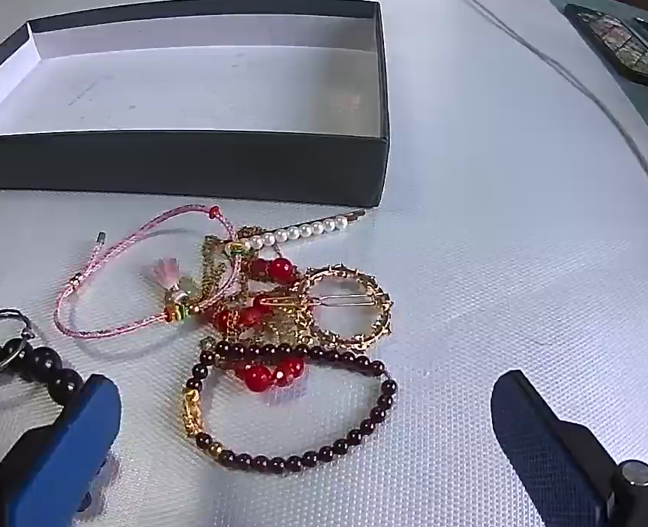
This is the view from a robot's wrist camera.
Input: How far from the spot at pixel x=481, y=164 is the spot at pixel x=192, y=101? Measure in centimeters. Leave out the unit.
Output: 17.8
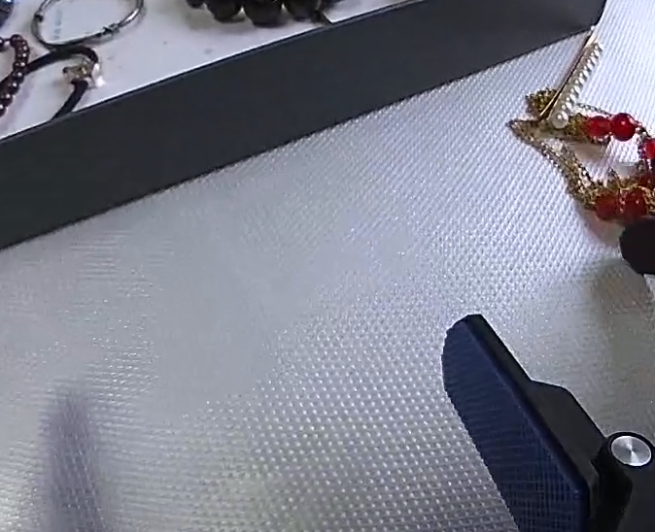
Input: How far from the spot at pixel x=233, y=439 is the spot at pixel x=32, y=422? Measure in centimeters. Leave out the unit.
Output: 5.0
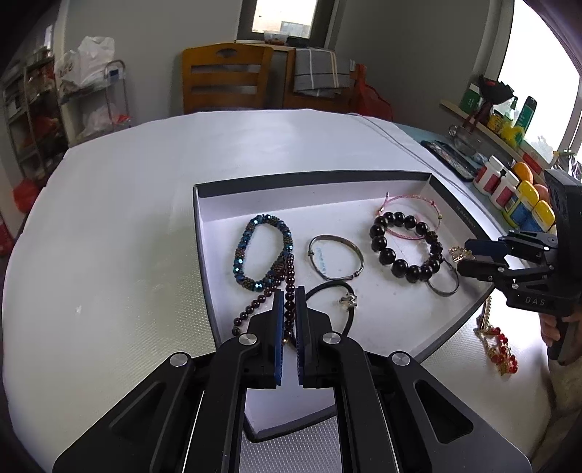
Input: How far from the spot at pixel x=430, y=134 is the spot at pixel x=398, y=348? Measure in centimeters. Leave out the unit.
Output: 74.3
